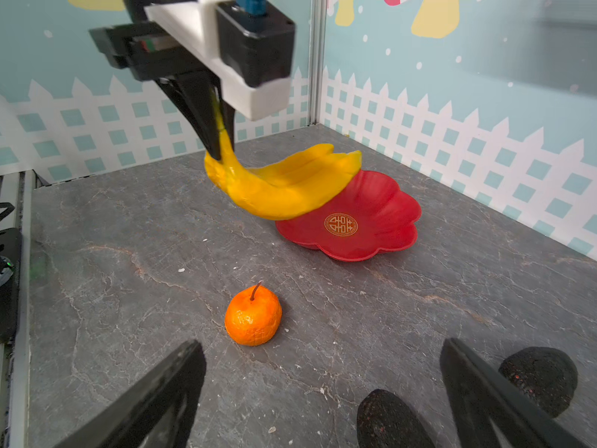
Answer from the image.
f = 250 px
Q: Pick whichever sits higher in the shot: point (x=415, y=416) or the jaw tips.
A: the jaw tips
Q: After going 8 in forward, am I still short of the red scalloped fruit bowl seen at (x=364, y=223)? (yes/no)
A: yes
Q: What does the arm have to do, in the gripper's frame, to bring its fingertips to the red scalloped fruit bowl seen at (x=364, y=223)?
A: right 80 mm / down 132 mm / forward 340 mm
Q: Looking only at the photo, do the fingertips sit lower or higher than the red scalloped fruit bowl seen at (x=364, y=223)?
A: lower
